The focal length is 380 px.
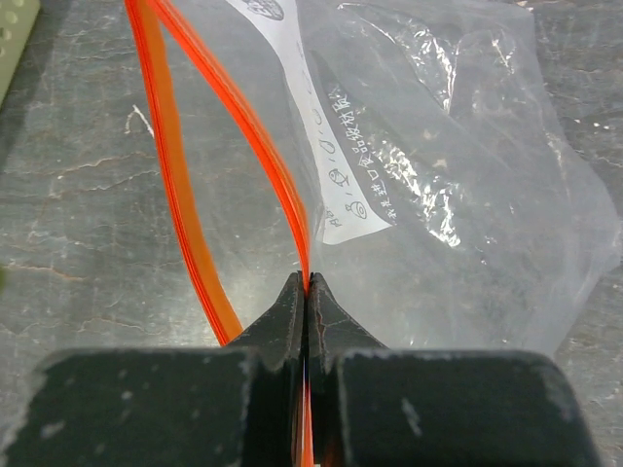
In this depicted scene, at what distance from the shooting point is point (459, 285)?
0.280m

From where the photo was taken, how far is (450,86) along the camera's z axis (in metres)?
0.294

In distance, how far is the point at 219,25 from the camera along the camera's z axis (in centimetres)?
31.6

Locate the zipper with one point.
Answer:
(173,202)

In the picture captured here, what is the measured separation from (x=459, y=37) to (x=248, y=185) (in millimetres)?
203

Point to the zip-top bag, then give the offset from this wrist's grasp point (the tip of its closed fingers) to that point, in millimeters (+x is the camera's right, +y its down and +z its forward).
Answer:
(458, 195), offset (112, -47, 136)

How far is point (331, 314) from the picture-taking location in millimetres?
101

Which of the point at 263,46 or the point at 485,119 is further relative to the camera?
the point at 263,46

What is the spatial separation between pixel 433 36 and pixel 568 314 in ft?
0.768

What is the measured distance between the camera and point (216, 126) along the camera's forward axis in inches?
12.11

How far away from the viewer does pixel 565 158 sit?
0.281m

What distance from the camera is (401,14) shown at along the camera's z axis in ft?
0.992

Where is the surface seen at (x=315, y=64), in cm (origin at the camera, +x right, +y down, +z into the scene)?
(0.4, -13.7, 30.5)

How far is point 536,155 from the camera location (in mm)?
283

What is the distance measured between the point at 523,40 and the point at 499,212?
0.449 ft

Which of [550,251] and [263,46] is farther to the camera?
[263,46]

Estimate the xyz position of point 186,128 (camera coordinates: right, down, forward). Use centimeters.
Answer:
(-10.2, -8.7, 31.0)

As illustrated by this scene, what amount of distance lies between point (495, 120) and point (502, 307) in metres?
0.142

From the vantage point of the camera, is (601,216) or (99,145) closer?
(601,216)
